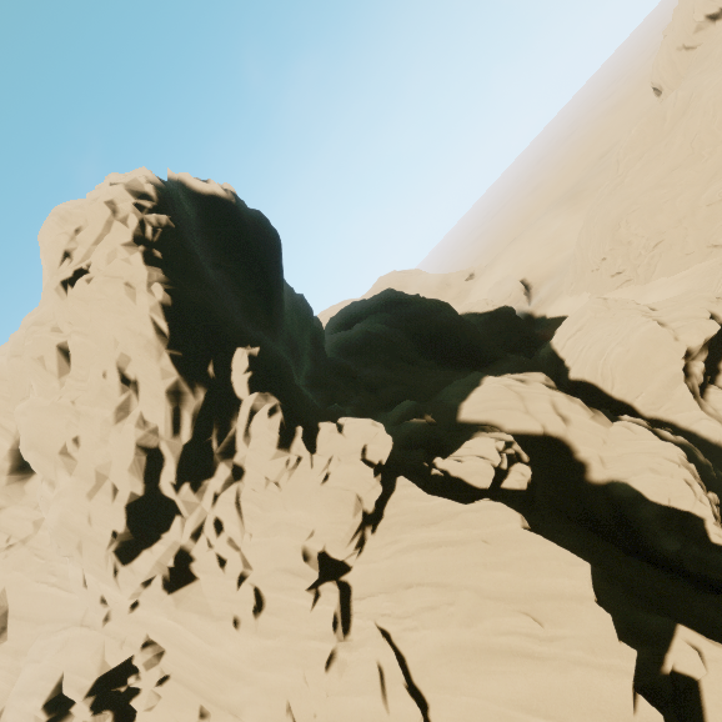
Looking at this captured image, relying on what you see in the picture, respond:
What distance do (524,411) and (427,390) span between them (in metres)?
8.22

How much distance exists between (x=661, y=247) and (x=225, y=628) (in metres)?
60.4

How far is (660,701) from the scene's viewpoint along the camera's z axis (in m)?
10.8

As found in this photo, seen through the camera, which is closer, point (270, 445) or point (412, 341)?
point (270, 445)

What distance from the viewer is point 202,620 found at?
1542 centimetres

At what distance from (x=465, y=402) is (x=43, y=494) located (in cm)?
2241

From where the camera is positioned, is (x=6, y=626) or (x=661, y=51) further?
(x=661, y=51)

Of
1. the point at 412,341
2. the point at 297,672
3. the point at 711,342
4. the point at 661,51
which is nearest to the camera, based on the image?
the point at 297,672

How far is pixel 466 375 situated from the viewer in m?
31.8

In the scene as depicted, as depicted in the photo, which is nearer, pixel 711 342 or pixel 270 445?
pixel 270 445

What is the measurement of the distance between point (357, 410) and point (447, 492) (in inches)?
368

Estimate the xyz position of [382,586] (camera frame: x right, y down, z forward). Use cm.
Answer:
(84, 862, 1501)

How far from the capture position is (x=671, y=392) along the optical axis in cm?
2843

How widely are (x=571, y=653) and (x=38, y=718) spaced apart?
19622mm

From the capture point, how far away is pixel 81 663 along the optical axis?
1529cm

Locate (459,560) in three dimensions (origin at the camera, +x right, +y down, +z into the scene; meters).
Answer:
(3.41, 6.95, 13.70)

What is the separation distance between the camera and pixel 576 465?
72.9 ft

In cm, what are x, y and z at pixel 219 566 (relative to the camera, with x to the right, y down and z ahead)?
(-603, 877, 1683)

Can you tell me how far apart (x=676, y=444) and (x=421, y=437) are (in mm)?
15553

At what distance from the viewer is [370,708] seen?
40.2 ft

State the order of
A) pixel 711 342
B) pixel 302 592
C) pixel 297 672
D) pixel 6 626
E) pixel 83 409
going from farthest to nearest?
pixel 711 342
pixel 6 626
pixel 83 409
pixel 302 592
pixel 297 672

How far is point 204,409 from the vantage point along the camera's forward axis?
1712cm

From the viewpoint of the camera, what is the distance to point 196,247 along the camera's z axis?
23638 millimetres
